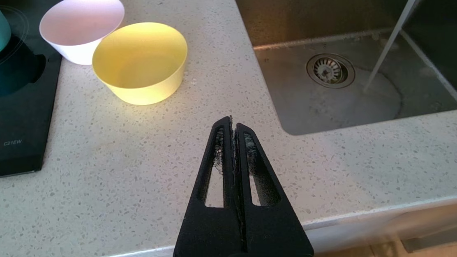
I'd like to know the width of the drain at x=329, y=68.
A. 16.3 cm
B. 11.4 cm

B. 11.4 cm

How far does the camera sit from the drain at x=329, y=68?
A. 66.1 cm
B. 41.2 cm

A. 66.1 cm

